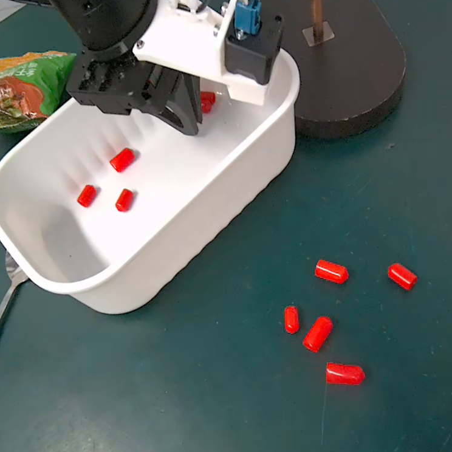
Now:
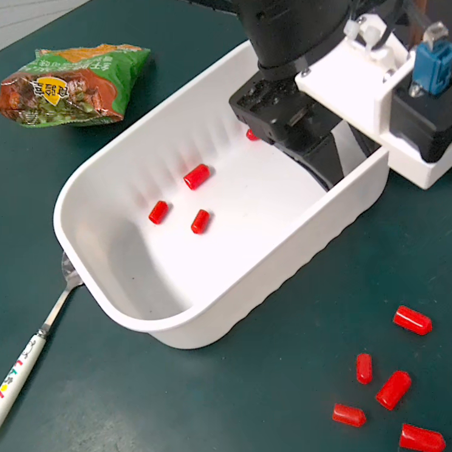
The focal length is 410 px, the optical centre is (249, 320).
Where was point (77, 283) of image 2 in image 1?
[21, 278]
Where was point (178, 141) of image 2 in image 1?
[103, 129]
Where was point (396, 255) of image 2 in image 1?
[314, 216]
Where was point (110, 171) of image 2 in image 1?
[40, 168]
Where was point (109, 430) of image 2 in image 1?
[62, 410]
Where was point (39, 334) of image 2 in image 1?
out of view
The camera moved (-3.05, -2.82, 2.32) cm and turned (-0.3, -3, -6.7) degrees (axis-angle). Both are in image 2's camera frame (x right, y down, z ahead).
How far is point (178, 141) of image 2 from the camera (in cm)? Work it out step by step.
In image 1: (103, 129)
Lens distortion: small, but non-square pixels can throw off triangulation
Estimated depth ≈ 35.2 cm
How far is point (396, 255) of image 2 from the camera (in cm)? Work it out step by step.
In image 1: (314, 216)
Lens distortion: small, but non-square pixels can throw off triangulation
Estimated depth ≈ 31.1 cm
